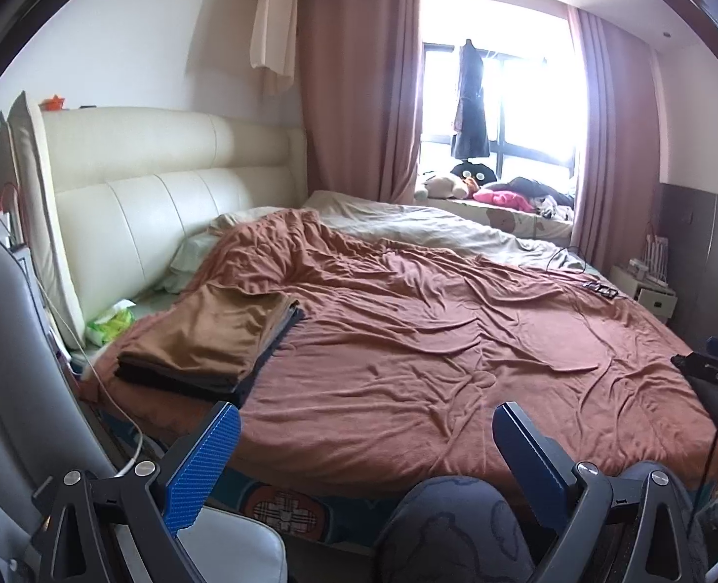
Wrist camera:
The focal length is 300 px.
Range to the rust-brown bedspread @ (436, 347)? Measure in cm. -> Its depth is about 60.7 centimetres.
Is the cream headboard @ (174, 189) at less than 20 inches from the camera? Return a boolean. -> false
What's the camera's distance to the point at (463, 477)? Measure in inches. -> Approximately 11.5 inches.
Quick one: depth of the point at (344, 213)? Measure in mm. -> 1480 millimetres.
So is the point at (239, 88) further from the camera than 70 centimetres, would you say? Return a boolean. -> true
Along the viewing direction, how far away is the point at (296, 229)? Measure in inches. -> Estimated at 43.2 inches.
